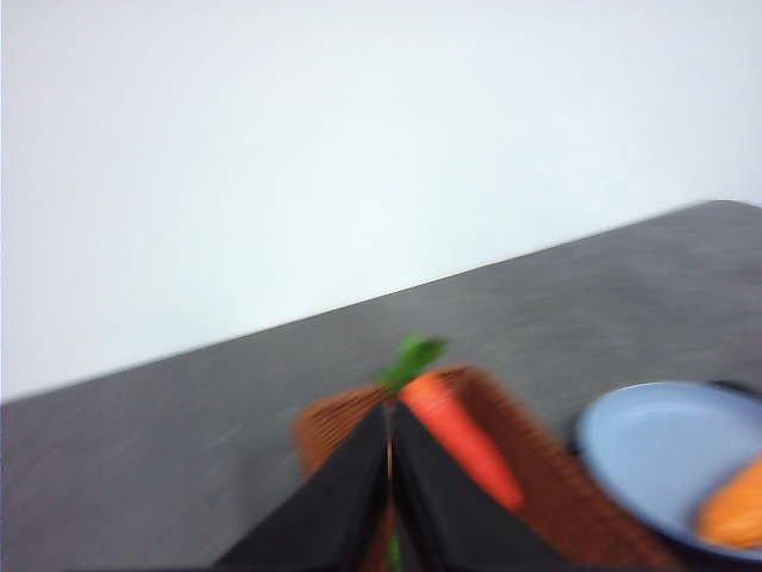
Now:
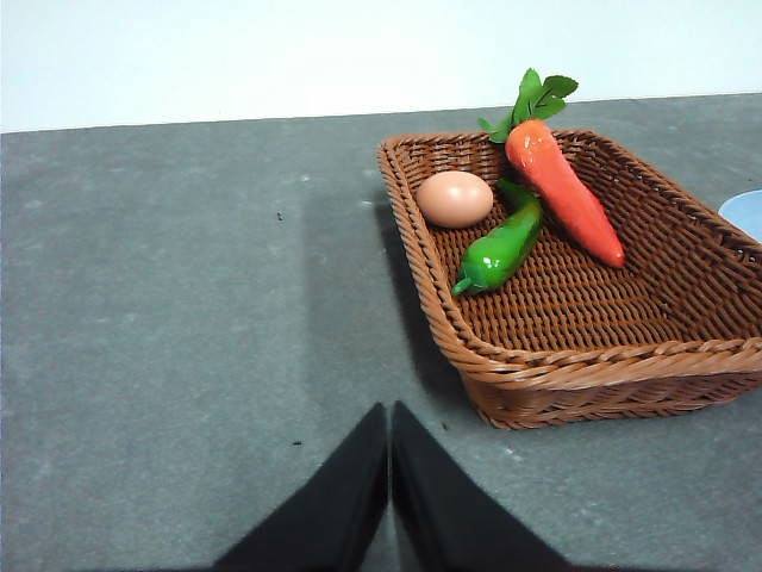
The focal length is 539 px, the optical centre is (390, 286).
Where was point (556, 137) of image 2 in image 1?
[438, 378]
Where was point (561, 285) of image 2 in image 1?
hidden
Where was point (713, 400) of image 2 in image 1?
out of view
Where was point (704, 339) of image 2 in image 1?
out of view
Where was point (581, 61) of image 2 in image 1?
[447, 246]
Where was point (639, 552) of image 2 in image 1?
out of view
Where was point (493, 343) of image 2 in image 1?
out of view
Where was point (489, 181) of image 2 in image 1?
hidden
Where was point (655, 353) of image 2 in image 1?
out of view
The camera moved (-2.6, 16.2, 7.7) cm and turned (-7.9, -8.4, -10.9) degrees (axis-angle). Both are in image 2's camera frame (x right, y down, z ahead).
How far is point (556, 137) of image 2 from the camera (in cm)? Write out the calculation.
In image 1: (438, 378)
Lens distortion: small
With the camera's turn undone = (438, 378) rotated by (7.9, 8.4, 10.9) degrees = (506, 319)
Shift in y = 319 - 137 = 182 px
Pixels from centre = 319 - 286 = 33 px
Depth = (focal length × move down - pixels from centre × move ahead) / shift = (539 × 16.2 - 33 × 7.7) / 182 = (8731.8 - 254.1) / 182 = 8477.7 / 182 = 46.6 cm
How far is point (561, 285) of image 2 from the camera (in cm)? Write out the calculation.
In image 1: hidden, so can't triangulate
Estimated depth ≈ 36.2 cm
